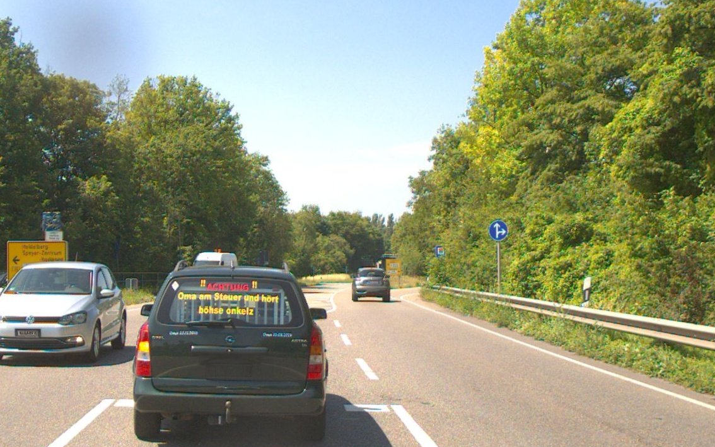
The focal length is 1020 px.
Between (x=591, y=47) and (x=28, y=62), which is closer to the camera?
(x=591, y=47)

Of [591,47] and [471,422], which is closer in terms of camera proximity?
[471,422]

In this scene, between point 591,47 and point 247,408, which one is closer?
point 247,408

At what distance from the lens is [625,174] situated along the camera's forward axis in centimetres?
2560

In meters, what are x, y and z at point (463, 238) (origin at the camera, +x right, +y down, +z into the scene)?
(4.94, 0.66, 48.30)

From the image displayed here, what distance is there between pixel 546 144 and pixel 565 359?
2790 cm

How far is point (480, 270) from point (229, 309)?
33237mm

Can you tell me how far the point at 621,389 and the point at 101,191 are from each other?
2040 inches

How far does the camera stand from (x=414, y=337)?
70.3 feet

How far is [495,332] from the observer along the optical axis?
23701mm

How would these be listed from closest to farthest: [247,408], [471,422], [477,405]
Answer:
[247,408], [471,422], [477,405]

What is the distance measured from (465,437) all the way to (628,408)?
9.91ft

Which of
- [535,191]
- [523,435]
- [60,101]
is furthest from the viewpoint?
[60,101]

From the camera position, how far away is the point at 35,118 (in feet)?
191

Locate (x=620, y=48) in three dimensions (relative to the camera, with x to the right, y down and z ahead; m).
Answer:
(9.14, -5.83, 36.81)

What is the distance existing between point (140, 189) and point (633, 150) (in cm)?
5206

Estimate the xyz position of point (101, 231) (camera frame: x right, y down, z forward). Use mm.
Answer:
(-15759, 454, 61648)

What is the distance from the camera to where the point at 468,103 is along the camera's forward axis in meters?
52.3

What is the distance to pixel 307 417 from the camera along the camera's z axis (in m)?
8.69

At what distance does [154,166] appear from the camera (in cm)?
7254

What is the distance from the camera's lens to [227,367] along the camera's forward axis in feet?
26.0

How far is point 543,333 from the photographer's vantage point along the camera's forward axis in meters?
22.0

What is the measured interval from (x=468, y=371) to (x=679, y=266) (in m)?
7.33
